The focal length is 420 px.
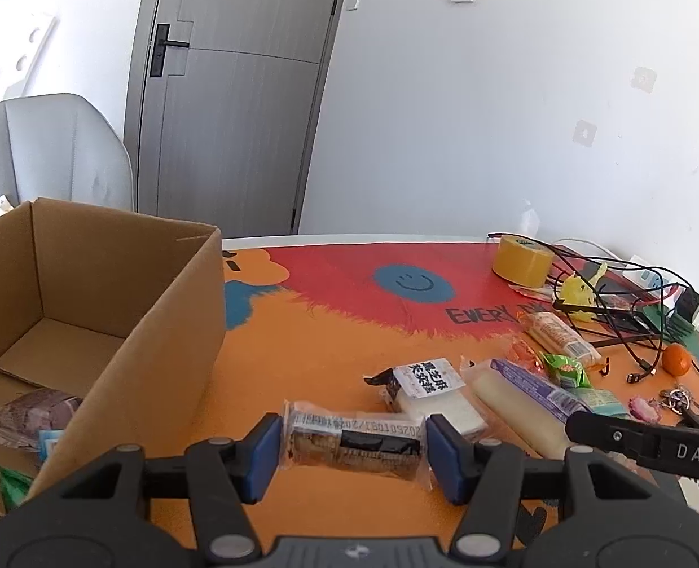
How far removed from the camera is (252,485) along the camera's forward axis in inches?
3.68

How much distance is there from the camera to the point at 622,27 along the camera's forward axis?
2.171ft

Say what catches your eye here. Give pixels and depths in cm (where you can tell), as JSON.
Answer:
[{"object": "cardboard box", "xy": [167, 342], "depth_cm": 17.0}, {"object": "clear-wrapped biscuit bar", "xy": [355, 443]}, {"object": "orange counter", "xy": [306, 353], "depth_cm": 32.0}]

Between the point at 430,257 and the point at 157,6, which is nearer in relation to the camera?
the point at 430,257

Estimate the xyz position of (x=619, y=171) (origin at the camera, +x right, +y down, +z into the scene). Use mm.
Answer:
(573, -257, 747)

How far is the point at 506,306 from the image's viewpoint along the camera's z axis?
1.551 feet

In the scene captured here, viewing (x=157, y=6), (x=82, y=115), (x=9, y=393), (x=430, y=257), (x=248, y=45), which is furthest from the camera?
(x=248, y=45)

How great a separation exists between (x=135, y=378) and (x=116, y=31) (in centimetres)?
176.7

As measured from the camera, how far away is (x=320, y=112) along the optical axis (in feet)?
6.160

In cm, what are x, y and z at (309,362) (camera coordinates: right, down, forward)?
(-3.0, 5.9, 31.1)

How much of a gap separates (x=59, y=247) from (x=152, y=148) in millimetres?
1599

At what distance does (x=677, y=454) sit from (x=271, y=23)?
195.6 centimetres

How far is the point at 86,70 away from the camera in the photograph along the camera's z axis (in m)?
1.282

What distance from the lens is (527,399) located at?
23.8 cm

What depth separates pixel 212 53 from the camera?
1.528 meters

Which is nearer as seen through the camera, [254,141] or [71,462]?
[71,462]

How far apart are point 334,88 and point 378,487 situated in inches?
71.86

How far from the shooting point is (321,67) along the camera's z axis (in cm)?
179.3
